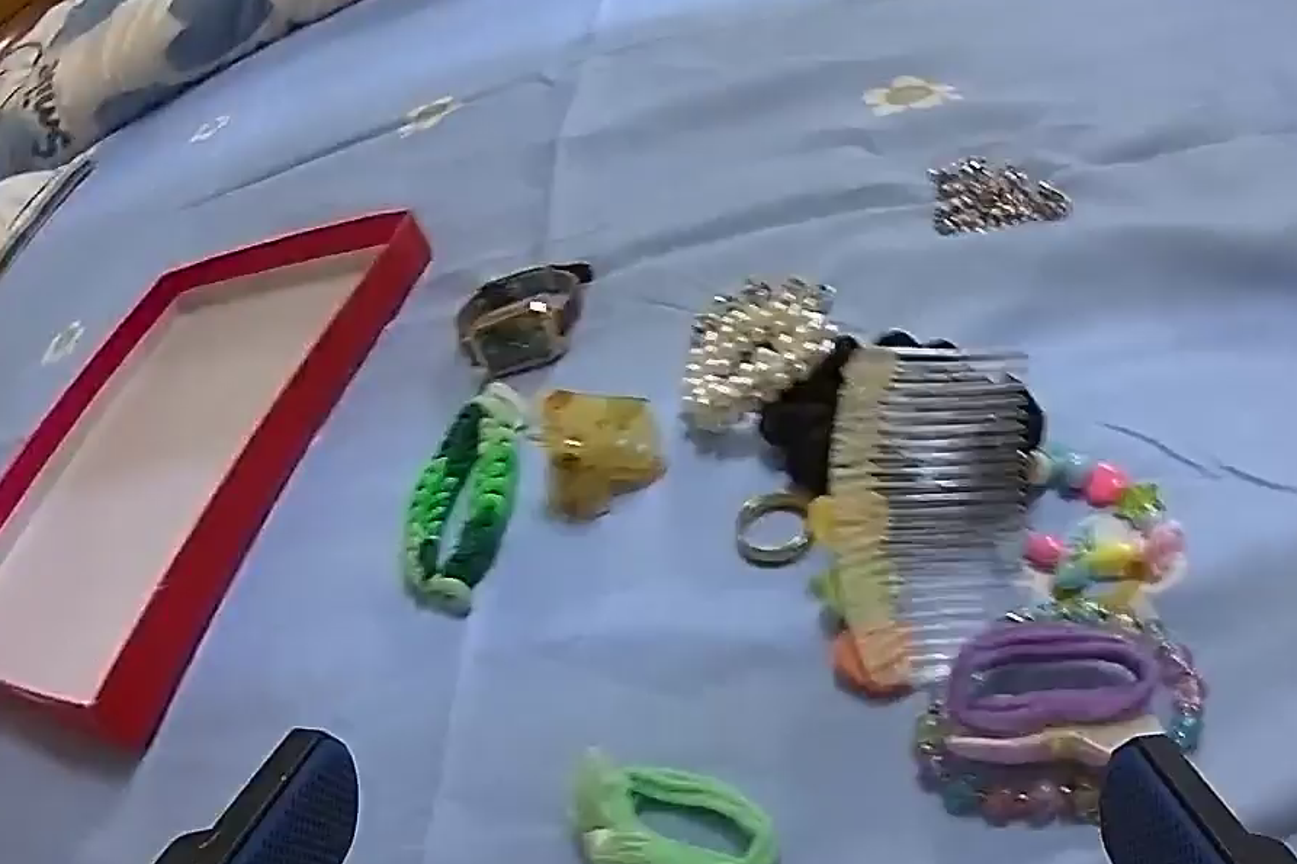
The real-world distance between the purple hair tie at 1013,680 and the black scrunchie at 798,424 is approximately 105 mm.
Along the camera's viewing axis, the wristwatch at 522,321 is 339 mm out.
